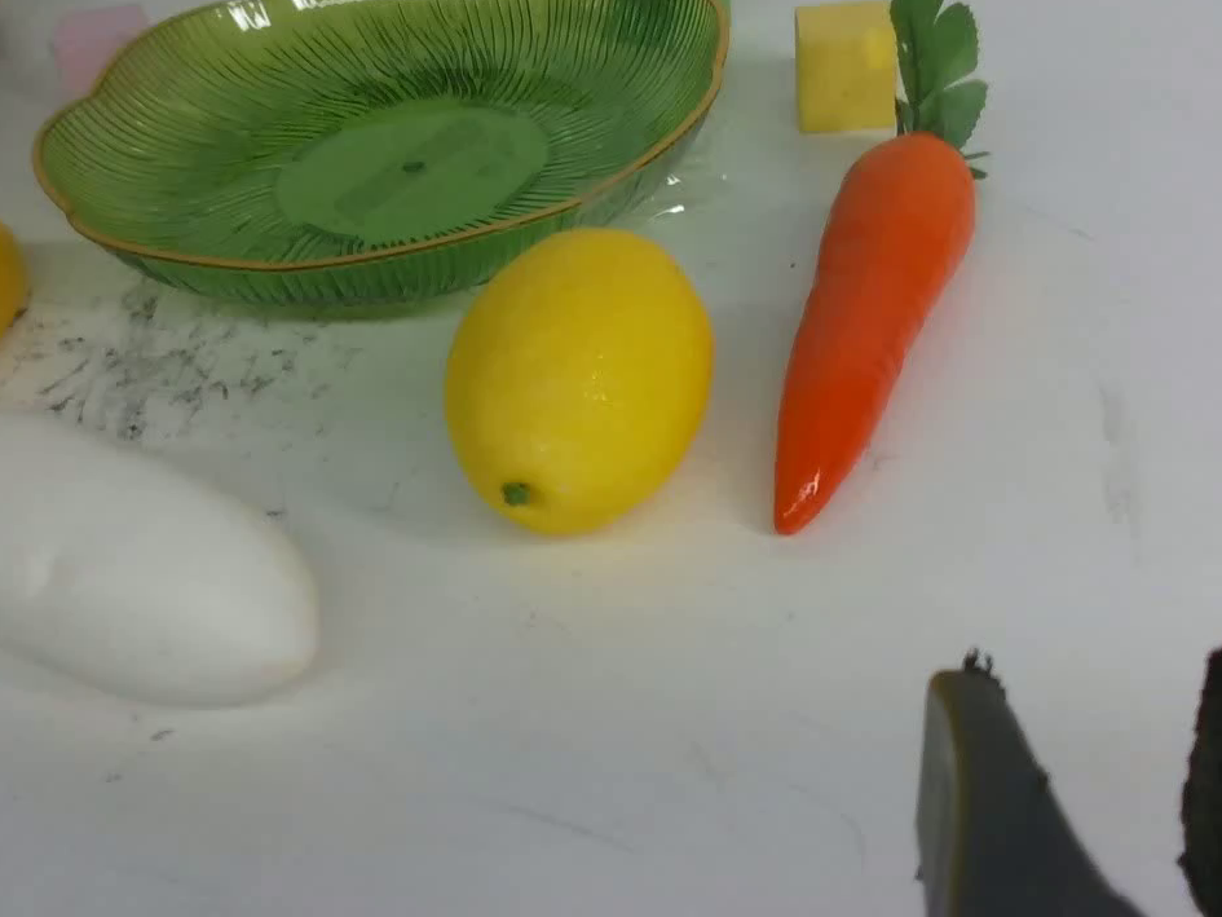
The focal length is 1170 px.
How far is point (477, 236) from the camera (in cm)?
34.6
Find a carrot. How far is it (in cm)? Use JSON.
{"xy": [898, 236], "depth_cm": 32.5}
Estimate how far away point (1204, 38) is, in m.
0.46
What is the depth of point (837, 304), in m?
0.32
